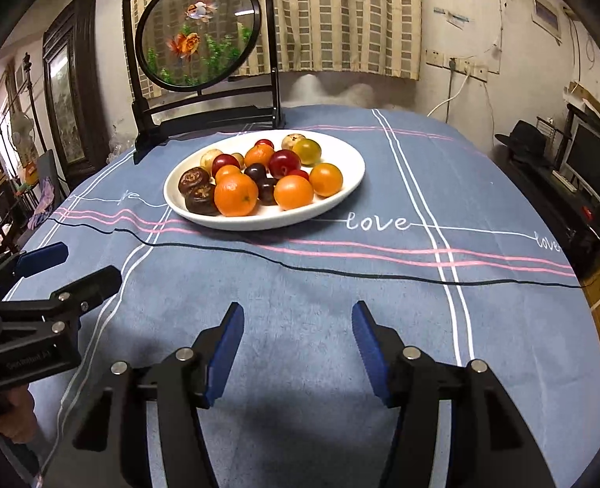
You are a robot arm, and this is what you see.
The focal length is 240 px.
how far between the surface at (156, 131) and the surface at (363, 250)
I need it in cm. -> 56.8cm
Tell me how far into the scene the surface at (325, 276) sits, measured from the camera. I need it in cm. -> 19.2cm
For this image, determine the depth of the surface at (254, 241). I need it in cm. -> 22.8cm
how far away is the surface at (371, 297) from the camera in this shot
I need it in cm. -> 17.3cm
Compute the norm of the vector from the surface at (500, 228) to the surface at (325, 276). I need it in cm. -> 21.9cm
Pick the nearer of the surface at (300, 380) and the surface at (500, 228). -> the surface at (300, 380)
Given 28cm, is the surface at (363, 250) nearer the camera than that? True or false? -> true
